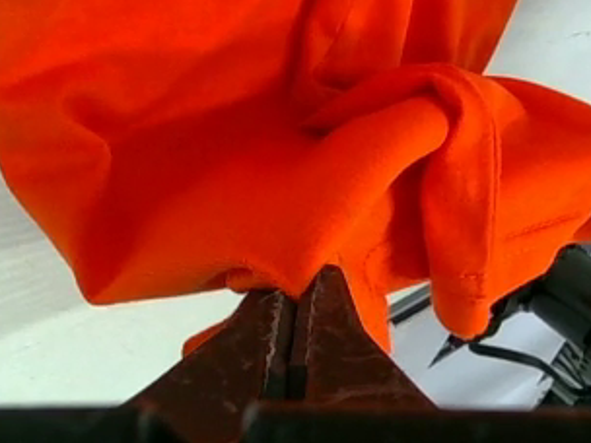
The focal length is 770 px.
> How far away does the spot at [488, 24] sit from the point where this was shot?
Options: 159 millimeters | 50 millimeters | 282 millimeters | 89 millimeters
282 millimeters
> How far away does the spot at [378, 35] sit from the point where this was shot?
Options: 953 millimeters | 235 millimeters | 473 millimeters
235 millimeters
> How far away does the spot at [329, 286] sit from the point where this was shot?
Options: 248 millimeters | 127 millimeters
127 millimeters
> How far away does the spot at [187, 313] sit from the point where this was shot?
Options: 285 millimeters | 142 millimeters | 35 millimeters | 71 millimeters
285 millimeters
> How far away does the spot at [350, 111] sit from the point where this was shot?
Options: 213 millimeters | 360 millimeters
213 millimeters
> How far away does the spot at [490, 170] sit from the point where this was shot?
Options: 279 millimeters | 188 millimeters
188 millimeters
